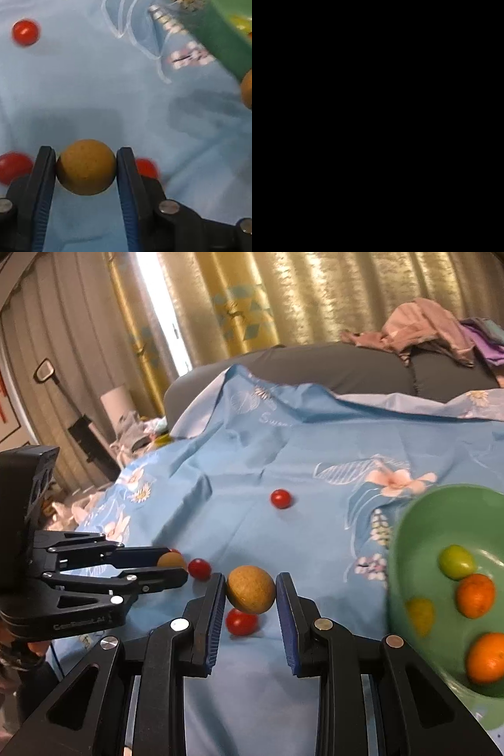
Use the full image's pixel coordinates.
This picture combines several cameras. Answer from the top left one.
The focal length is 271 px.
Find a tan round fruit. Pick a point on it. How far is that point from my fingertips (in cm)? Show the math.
Where the fingertips would meet: pixel (88, 157), depth ≈ 13.1 cm
Tan round fruit: pixel (85, 167), depth ≈ 10.7 cm
Forward = object depth - fingertip depth = 10.7 - 13.1 = -2.4 cm
Right of the fingertips ≈ -0.1 cm
Down from the fingertips ≈ -0.2 cm
Straight-line distance = sqrt(forward^2 + right^2 + down^2) = sqrt((-2.4)^2 + (-0.1)^2 + (-0.2)^2) = 2.4 cm
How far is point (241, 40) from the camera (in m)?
0.196
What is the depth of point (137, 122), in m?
0.227
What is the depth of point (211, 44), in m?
0.240
